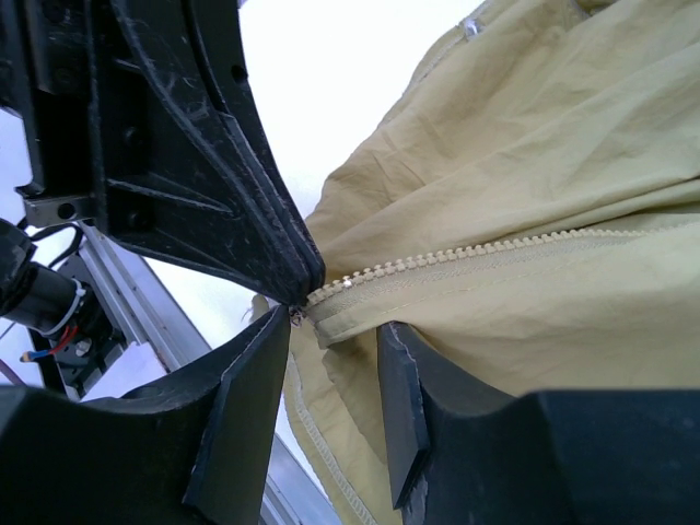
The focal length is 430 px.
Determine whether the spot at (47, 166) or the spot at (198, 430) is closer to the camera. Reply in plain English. For the spot at (47, 166) versus the spot at (198, 430), closer to the camera is the spot at (198, 430).
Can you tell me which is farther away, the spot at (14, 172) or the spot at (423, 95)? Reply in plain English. Of the spot at (14, 172) and the spot at (423, 95), the one sitting further away is the spot at (14, 172).
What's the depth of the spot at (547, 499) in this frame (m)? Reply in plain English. The spot at (547, 499) is at a depth of 0.031 meters.
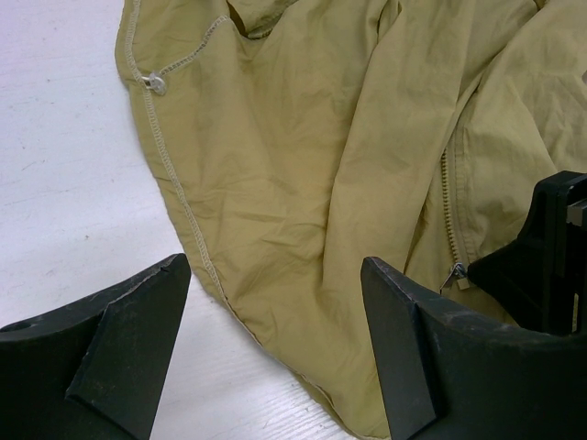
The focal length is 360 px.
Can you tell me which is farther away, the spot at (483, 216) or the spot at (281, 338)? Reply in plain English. Of the spot at (483, 216) and the spot at (281, 338), the one sitting further away is the spot at (483, 216).
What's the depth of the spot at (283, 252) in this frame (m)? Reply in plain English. The spot at (283, 252) is at a depth of 0.246 meters.
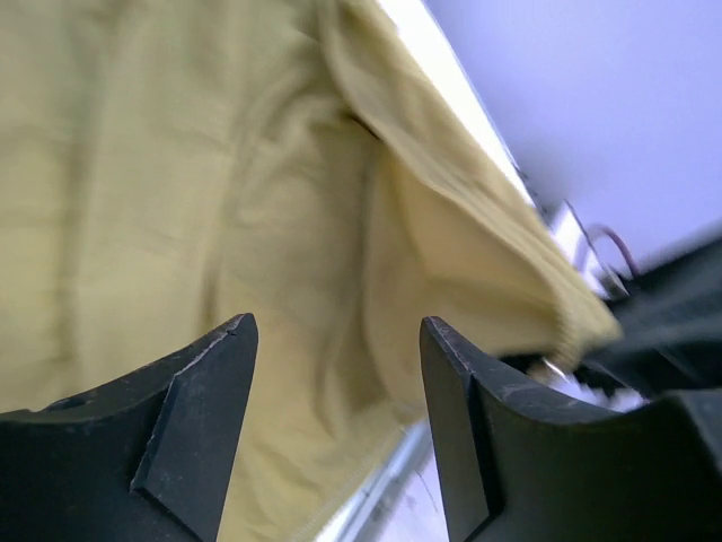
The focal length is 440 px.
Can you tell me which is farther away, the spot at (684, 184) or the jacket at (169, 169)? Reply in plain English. Of the spot at (684, 184) and the jacket at (169, 169), the one sitting further away is the spot at (684, 184).
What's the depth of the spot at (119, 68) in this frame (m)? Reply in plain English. The spot at (119, 68) is at a depth of 0.250 meters.
